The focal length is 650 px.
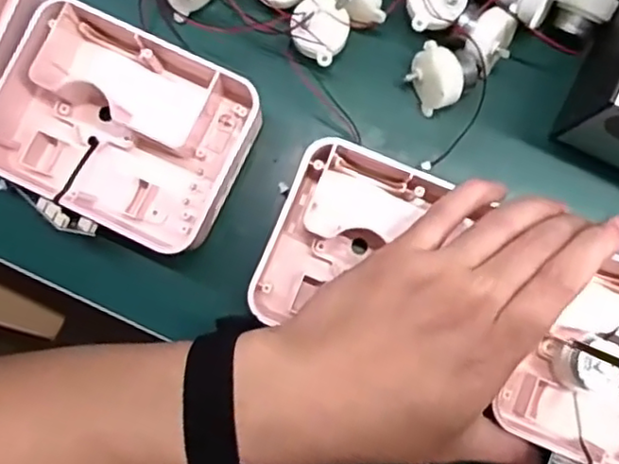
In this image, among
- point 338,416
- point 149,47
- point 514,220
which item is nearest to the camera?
point 338,416

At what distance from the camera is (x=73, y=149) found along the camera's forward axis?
14.26 inches

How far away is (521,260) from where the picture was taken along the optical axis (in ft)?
0.962

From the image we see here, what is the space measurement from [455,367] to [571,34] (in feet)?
0.657

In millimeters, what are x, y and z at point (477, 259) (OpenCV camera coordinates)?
(76, 11, 296)

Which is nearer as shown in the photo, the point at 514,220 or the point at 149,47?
the point at 514,220

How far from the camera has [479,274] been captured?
0.955 ft

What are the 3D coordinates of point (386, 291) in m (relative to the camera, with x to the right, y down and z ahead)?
(0.034, 0.025, 0.292)

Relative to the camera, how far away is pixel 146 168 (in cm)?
35.8

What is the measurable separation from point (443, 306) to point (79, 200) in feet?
0.644

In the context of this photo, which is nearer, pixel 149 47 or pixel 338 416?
pixel 338 416

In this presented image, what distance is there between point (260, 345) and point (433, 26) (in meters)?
0.195

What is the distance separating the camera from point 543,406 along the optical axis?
0.350m

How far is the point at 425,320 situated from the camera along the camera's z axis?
0.282 meters

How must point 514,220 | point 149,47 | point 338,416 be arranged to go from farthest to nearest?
point 149,47 > point 514,220 > point 338,416

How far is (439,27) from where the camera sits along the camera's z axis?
0.351 meters

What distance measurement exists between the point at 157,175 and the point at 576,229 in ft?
0.711

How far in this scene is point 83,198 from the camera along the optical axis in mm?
346

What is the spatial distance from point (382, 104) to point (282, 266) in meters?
0.109

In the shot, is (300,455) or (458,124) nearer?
(300,455)

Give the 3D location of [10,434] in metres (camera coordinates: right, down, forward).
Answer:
(-0.126, 0.084, 0.280)

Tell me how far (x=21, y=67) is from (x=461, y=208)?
0.778 ft

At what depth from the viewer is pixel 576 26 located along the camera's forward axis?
34.8 cm
